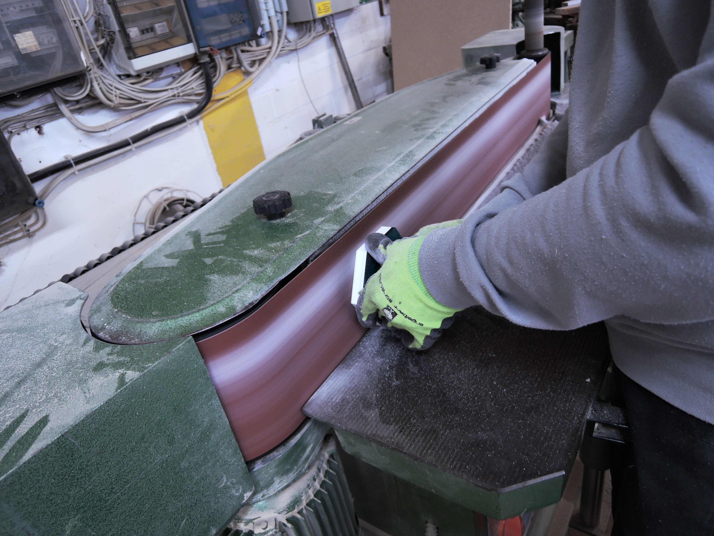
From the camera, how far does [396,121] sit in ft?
3.52

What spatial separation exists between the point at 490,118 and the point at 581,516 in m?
1.06

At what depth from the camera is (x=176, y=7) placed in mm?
2271

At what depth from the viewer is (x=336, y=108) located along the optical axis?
3516 mm

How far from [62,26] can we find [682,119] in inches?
86.8

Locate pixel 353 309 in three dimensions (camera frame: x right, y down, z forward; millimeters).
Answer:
(-6, 67, 747)

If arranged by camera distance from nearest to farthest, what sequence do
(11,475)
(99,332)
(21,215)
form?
(11,475), (99,332), (21,215)

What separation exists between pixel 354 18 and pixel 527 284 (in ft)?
11.6

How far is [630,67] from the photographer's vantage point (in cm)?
52

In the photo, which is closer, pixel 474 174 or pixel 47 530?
pixel 47 530

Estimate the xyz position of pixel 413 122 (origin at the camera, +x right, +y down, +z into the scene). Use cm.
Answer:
(13, -33, 105)

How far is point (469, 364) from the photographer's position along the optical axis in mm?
692

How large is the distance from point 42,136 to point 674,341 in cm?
239

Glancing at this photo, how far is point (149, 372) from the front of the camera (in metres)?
0.48

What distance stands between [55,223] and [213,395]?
1996 mm

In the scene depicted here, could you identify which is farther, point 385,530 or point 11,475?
point 385,530

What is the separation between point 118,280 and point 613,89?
2.24ft

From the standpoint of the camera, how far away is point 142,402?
1.54ft

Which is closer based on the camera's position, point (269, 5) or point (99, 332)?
point (99, 332)

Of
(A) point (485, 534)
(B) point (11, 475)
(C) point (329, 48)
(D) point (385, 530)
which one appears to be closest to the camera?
(B) point (11, 475)

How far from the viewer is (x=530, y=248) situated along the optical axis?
484mm

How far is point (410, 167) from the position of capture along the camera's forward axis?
0.86m

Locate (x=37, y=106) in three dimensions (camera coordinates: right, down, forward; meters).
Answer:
(-1.38, -0.70, 1.99)
